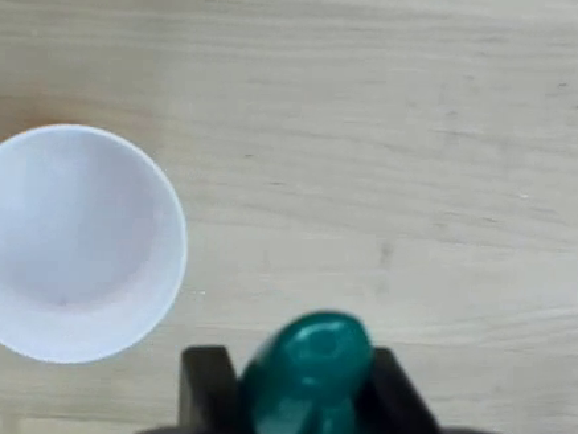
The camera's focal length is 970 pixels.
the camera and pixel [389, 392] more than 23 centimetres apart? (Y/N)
N
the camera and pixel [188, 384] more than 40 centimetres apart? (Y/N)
N
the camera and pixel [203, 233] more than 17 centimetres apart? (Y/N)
Y
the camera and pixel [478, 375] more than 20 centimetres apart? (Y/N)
Y
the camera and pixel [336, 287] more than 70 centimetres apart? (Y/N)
N
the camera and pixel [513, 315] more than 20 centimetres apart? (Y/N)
Y
